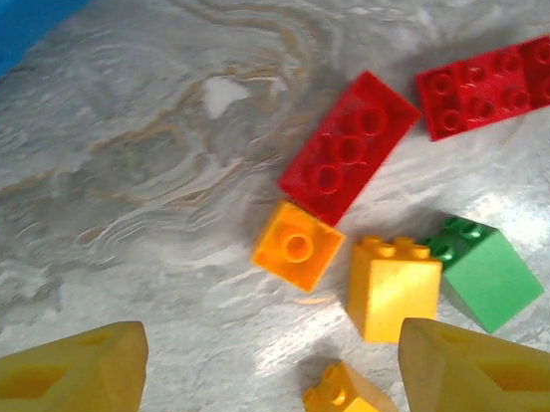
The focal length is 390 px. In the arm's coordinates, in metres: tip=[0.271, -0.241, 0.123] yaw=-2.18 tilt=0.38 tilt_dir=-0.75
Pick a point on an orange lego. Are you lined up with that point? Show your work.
Orange lego: pixel (297, 247)
Where the gripper would land: (261, 260)
Error right in the picture ~ 0.016 m
Error up in the picture ~ 0.005 m
Picture right, in the arm's axes = (cos(yaw), sin(yaw)) = (cos(-2.18), sin(-2.18)) = (-0.572, -0.820)
Picture up, in the arm's axes = (-sin(yaw), cos(yaw)) = (0.820, -0.572)
Move = error right * picture right + error up * picture up = 0.016 * (-0.572, -0.820) + 0.005 * (0.820, -0.572) = (-0.005, -0.016) m
New position = tip + move = (0.271, -0.241) + (-0.005, -0.016) = (0.266, -0.257) m
Distance to move = sqrt((-0.005)**2 + (-0.016)**2) = 0.017 m
Lined up (within 0.02 m)? 0.017 < 0.02, so yes
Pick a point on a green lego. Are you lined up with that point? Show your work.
Green lego: pixel (490, 284)
Where the gripper would land: (261, 260)
Error right in the picture ~ 0.101 m
Error up in the picture ~ -0.011 m
Picture right, in the arm's axes = (cos(yaw), sin(yaw)) = (cos(-2.18), sin(-2.18)) = (-0.572, -0.820)
Picture up, in the arm's axes = (-sin(yaw), cos(yaw)) = (0.820, -0.572)
Move = error right * picture right + error up * picture up = 0.101 * (-0.572, -0.820) + (-0.011) * (0.820, -0.572) = (-0.067, -0.077) m
New position = tip + move = (0.271, -0.241) + (-0.067, -0.077) = (0.204, -0.318) m
Distance to move = sqrt((-0.067)**2 + (-0.077)**2) = 0.102 m
Lined up (within 0.02 m)? 0.102 >= 0.02, so no
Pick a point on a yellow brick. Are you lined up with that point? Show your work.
Yellow brick: pixel (346, 404)
Where the gripper would land: (261, 260)
Error right in the picture ~ 0.038 m
Error up in the picture ~ -0.066 m
Picture right, in the arm's axes = (cos(yaw), sin(yaw)) = (cos(-2.18), sin(-2.18)) = (-0.572, -0.820)
Picture up, in the arm's axes = (-sin(yaw), cos(yaw)) = (0.820, -0.572)
Move = error right * picture right + error up * picture up = 0.038 * (-0.572, -0.820) + (-0.066) * (0.820, -0.572) = (-0.076, 0.007) m
New position = tip + move = (0.271, -0.241) + (-0.076, 0.007) = (0.195, -0.234) m
Distance to move = sqrt((-0.076)**2 + 0.007**2) = 0.076 m
Lined up (within 0.02 m)? 0.076 >= 0.02, so no
